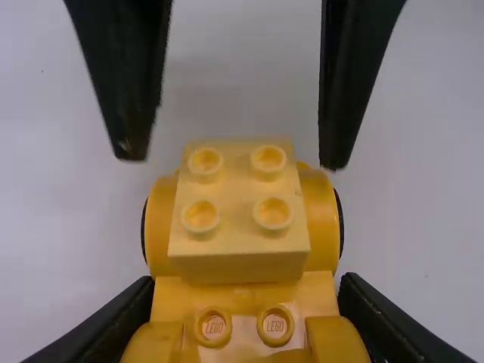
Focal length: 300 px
the pale yellow block width estimate - 3.3 centimetres
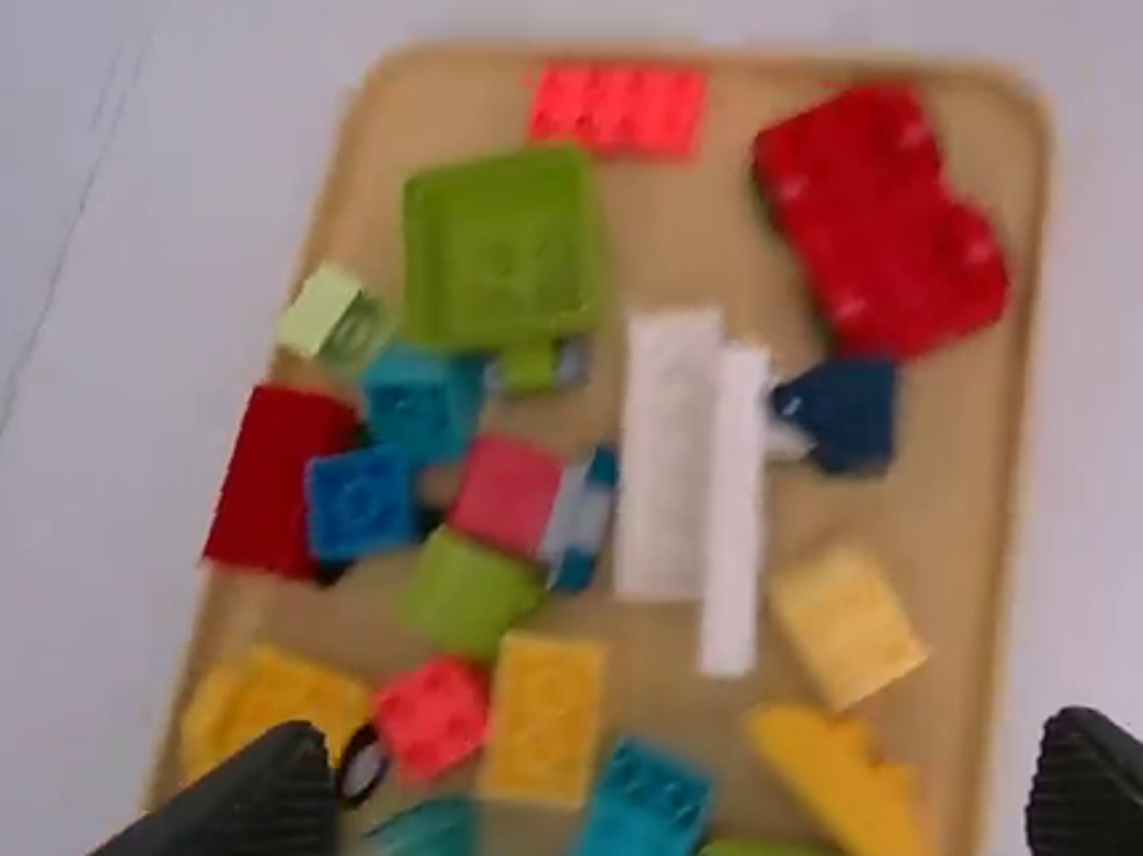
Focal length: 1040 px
the light yellow brick width estimate - 3.6 centimetres
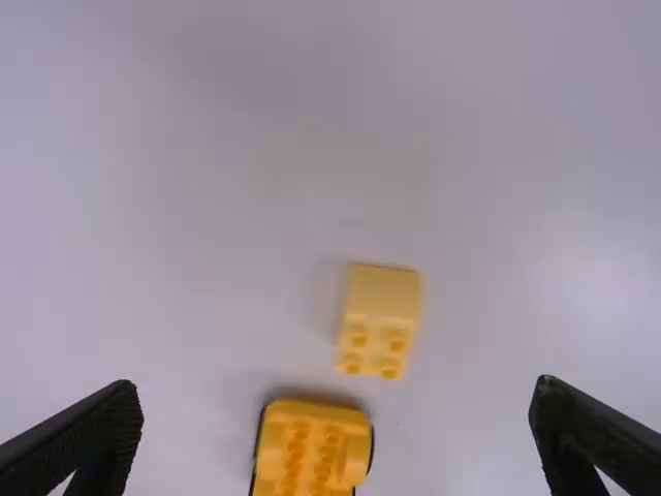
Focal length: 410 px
the yellow block width estimate - 3.2 centimetres
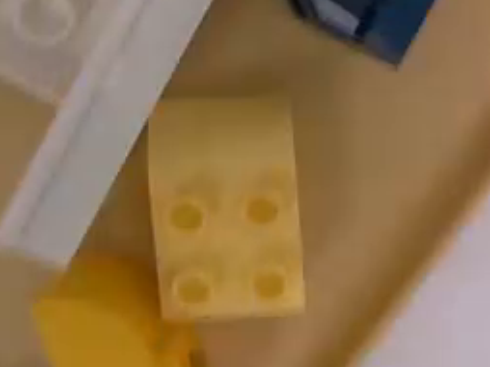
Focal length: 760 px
the pale yellow brick width estimate - 3.2 centimetres
